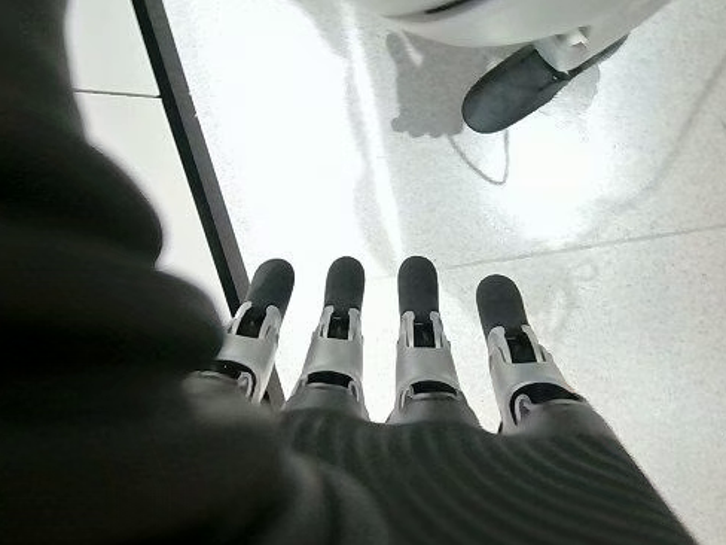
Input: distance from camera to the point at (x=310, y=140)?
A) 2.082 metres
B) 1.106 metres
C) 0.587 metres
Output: C
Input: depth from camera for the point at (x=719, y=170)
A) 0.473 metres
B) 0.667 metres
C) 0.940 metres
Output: A
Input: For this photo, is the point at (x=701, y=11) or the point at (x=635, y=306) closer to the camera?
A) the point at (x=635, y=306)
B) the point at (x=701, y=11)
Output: B
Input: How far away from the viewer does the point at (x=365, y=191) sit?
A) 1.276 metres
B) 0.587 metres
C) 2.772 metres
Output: B
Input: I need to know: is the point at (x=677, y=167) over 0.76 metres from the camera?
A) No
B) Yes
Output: A
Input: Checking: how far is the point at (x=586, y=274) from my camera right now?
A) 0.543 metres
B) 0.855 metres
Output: A
